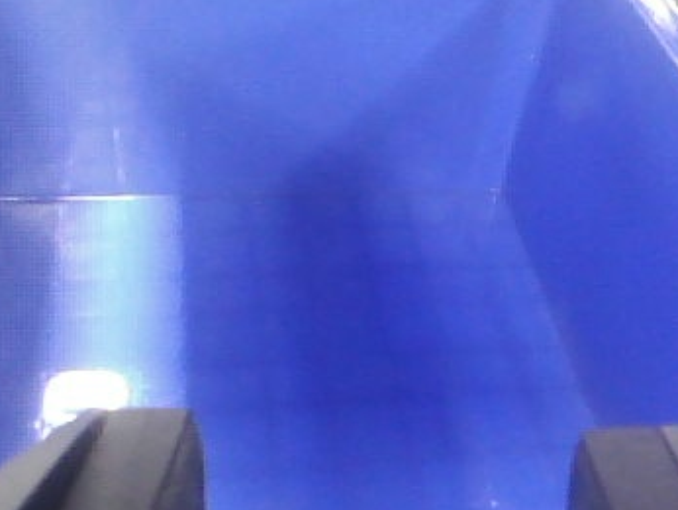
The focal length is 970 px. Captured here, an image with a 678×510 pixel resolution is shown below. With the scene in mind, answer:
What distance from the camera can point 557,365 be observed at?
47.0 cm

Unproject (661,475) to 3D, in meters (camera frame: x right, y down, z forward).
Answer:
(0.034, 0.023, 0.101)

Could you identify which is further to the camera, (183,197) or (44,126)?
(183,197)

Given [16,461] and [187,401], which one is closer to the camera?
[16,461]

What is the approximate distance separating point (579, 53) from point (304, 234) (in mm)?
171

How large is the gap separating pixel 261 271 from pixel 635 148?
198mm

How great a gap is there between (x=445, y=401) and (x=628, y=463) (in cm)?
35.0

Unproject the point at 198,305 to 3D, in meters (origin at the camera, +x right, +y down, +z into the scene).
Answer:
(-0.069, 0.025, 0.481)

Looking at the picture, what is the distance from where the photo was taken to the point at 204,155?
521mm

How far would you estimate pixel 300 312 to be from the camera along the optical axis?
19.04 inches

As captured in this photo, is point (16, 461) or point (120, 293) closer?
point (16, 461)

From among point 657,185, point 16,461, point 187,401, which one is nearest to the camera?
point 16,461

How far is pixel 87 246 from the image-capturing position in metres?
0.504

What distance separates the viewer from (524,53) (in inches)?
19.98

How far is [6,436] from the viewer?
415 mm

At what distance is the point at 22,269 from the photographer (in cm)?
48.7

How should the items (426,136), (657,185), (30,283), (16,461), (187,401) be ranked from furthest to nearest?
(426,136) > (30,283) > (187,401) > (657,185) > (16,461)

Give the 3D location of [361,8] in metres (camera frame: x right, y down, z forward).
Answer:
(0.011, -0.122, 0.481)

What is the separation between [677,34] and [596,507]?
1.106 ft

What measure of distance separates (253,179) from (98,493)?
17.36 inches

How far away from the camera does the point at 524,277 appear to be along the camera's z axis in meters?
0.513

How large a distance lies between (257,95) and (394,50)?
74 mm

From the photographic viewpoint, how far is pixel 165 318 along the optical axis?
47.2cm
